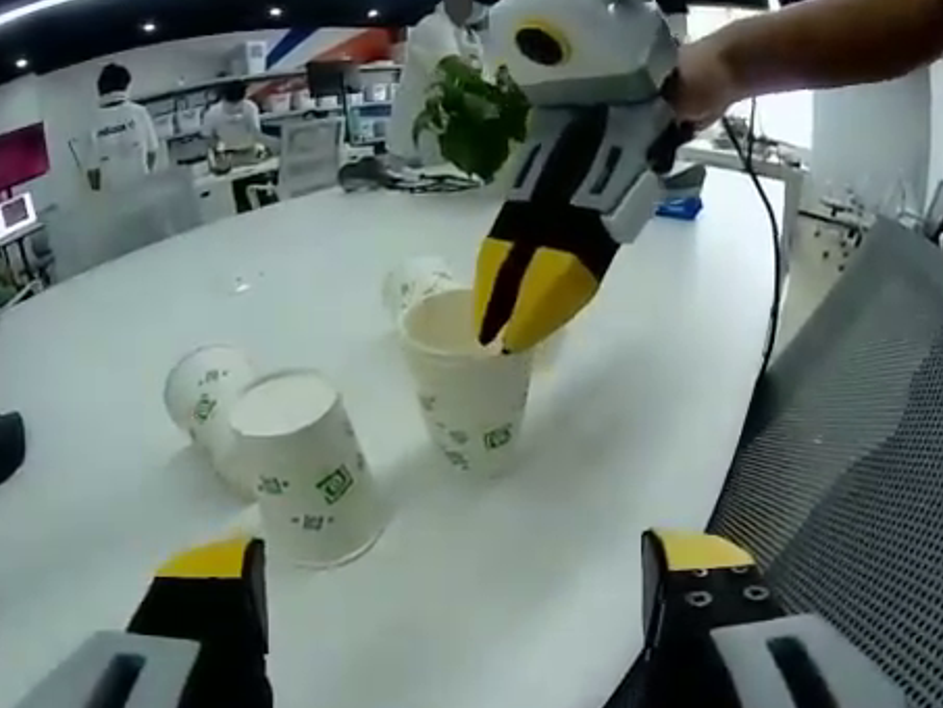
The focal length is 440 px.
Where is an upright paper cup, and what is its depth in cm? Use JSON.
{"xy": [473, 394], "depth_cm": 20.9}
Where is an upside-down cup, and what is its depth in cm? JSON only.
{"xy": [311, 465], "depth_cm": 17.6}
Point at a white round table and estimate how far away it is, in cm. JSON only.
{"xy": [192, 294], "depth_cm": 55.8}
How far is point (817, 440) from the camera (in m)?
0.20
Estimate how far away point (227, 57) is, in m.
4.08
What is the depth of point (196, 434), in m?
0.23
